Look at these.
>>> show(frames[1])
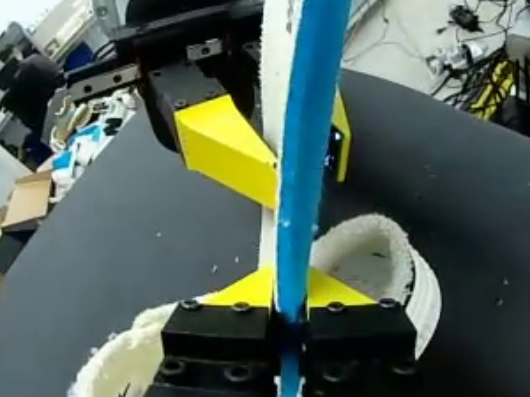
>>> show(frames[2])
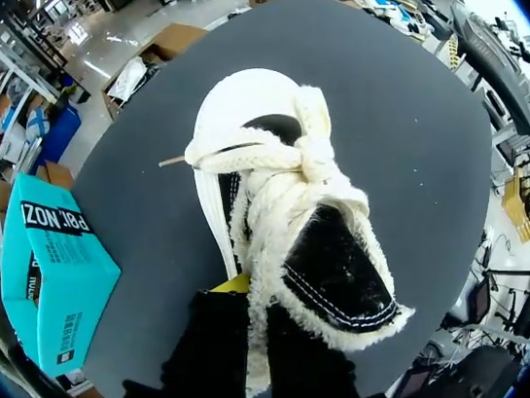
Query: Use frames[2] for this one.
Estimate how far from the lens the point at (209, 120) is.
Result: About 11.1 centimetres from the camera.
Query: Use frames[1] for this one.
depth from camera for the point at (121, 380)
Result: Around 12.8 centimetres.
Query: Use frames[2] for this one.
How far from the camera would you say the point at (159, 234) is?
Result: Close to 25.0 centimetres.
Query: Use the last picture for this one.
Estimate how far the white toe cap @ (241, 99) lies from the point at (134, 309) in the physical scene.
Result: About 31.3 centimetres apart.
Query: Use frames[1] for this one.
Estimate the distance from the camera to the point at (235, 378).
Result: That's 7.3 centimetres.
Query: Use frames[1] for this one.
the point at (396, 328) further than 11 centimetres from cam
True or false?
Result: False
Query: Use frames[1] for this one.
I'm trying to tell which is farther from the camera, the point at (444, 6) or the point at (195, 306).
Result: The point at (444, 6) is further away.
